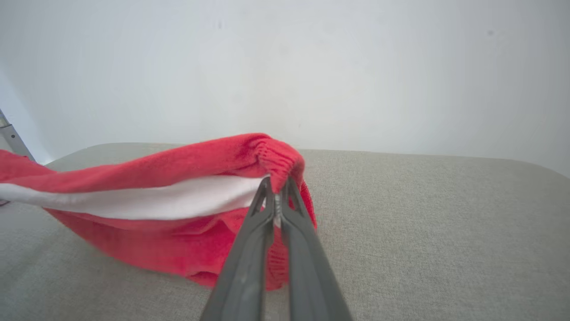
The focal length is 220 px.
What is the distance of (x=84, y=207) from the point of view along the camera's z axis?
0.167 meters

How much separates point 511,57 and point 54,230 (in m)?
0.840

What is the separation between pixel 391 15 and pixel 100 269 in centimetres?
63.6

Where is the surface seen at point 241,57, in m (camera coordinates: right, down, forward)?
(-0.115, -0.307, 0.551)

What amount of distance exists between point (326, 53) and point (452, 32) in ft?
0.845

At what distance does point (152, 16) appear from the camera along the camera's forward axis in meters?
0.556

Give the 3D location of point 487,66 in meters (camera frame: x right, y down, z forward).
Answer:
(0.423, -0.233, 0.437)

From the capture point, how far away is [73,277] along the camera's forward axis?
0.696 ft

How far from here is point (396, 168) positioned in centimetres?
35.4

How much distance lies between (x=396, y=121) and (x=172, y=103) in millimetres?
640

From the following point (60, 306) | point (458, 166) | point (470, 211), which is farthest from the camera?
point (458, 166)

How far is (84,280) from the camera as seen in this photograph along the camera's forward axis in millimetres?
209

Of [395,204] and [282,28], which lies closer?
[395,204]

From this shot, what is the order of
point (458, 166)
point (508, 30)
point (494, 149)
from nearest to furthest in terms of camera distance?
point (458, 166), point (508, 30), point (494, 149)

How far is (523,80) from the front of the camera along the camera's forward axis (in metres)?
0.431

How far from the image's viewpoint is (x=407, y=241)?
0.222 m

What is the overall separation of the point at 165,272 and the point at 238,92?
50.8 centimetres

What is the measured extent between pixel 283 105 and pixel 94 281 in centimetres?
51.2

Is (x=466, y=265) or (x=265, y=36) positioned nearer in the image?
(x=466, y=265)

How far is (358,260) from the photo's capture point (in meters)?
0.207

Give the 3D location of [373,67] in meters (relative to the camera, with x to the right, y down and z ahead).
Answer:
(0.199, -0.250, 0.492)

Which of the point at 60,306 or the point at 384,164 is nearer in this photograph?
the point at 60,306

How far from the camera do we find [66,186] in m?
0.158
